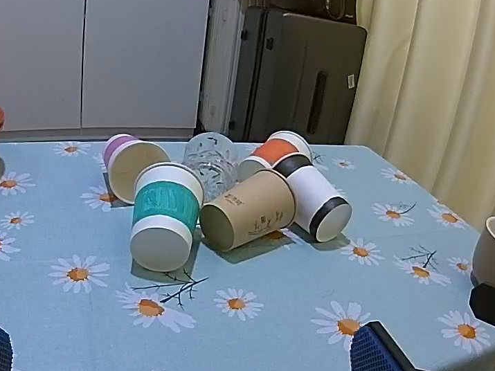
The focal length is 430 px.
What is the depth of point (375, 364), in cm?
9.7
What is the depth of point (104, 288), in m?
0.366
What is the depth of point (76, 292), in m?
0.358
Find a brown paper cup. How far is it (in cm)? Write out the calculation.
Position in the image: (257, 207)
Endpoints: (235, 186), (257, 237)
Span in the image = √((257 − 235)² + (237 − 186)²) = 56 px
Real span ≈ 5.6 cm
Distance = focal length × real span ÷ span in the image = 430 × 5.6 ÷ 56 = 43.0 cm
